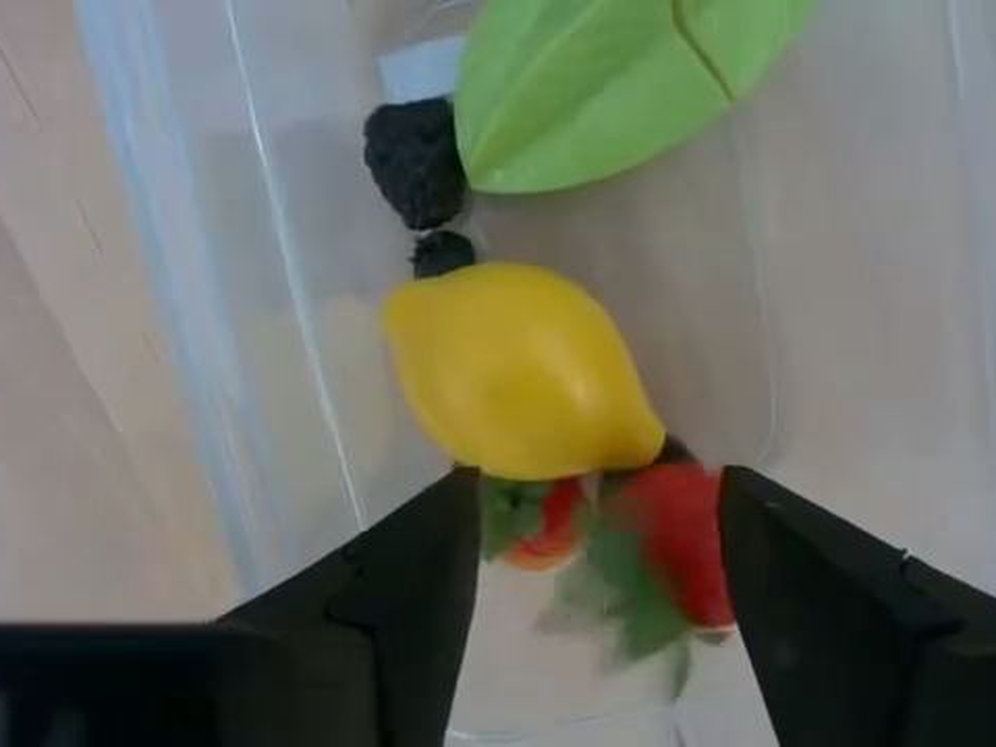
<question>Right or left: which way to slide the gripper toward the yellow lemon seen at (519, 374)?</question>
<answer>My answer: left.</answer>
